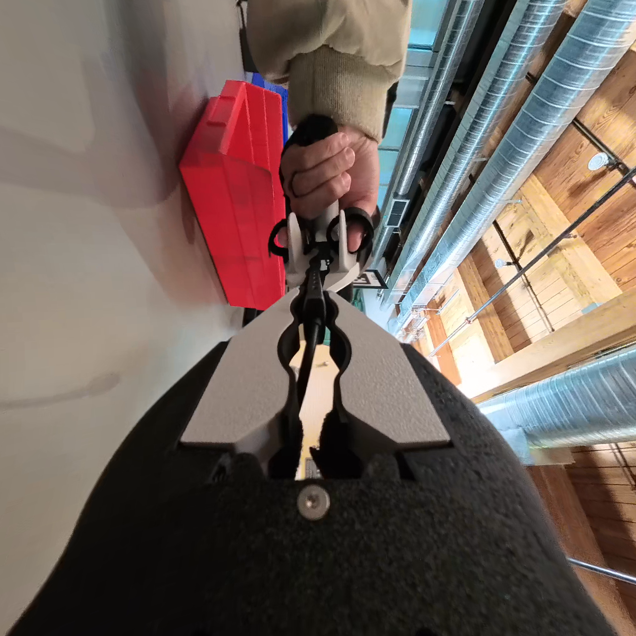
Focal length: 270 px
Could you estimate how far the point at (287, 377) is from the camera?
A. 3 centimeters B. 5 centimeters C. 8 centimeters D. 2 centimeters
C
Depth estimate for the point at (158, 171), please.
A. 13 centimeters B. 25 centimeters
B
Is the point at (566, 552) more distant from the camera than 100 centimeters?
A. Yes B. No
A
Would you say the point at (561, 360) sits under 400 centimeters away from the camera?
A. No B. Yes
B
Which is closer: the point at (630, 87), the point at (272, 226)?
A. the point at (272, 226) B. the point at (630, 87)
A
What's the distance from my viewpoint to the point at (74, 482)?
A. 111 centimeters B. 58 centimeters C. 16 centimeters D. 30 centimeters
C
